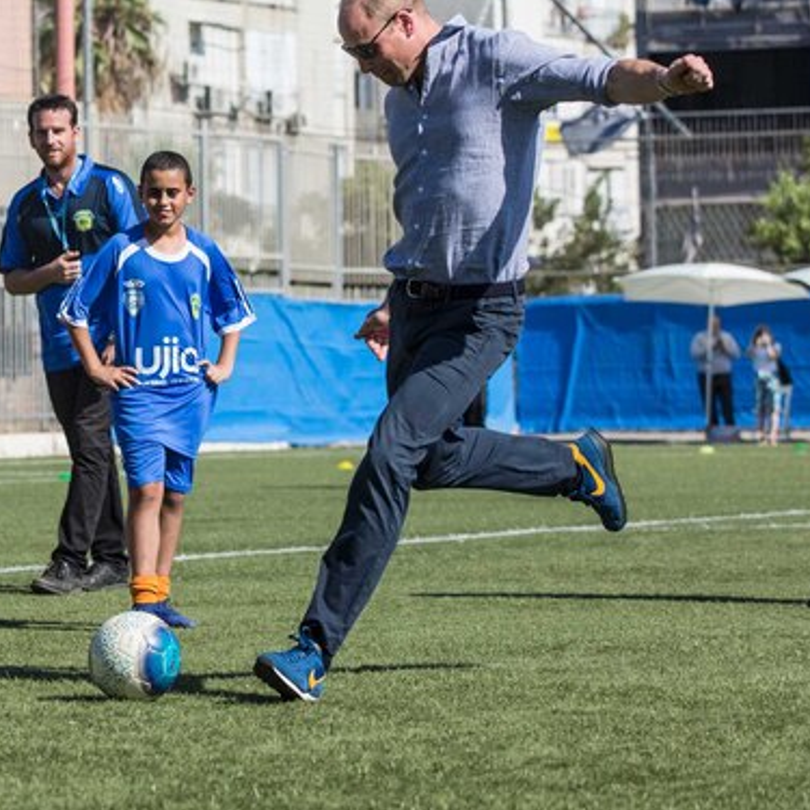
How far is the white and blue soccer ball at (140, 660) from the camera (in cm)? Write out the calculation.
Edge pixels: (88, 654), (181, 654)
Physical size ≈ 26.1 cm
Apparent size = 181 - 88 = 93 px
Focal length ≈ 2910 px
Distance = focal length * physical size / apparent size = 2910 * 26.1 / 93 = 816.7 cm
